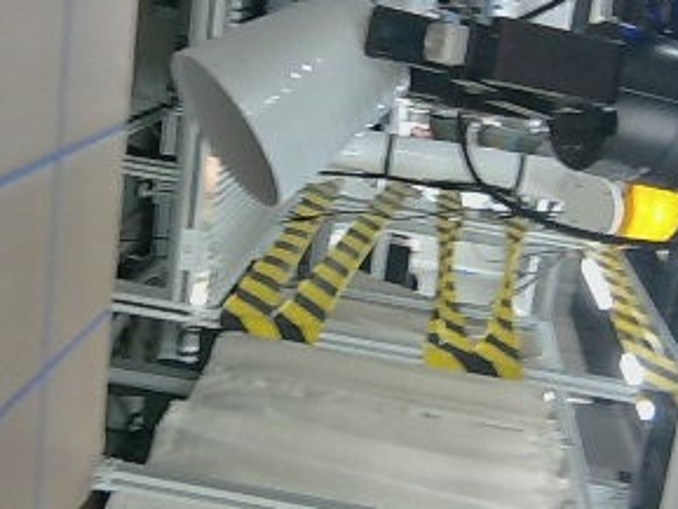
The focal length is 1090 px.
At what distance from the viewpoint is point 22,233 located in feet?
2.900

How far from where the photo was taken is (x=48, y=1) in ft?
2.770

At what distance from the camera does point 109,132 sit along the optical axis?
1.024 m

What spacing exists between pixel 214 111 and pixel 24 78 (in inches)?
13.70

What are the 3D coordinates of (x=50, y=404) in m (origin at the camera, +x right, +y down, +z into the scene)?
(-0.265, 0.137, 1.010)

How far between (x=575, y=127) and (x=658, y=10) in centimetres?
7.7

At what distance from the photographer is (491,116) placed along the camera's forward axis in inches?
20.77

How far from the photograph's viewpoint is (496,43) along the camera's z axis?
0.489 m

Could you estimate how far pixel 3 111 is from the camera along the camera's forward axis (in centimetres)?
80.9

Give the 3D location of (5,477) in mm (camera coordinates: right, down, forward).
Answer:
(-286, 191, 947)

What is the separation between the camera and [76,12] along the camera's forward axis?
90.3 cm

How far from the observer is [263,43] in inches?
20.48

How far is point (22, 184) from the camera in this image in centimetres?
86.6

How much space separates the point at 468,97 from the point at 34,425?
61.0cm

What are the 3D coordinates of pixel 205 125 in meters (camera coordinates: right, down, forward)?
(-0.068, -0.066, 0.550)
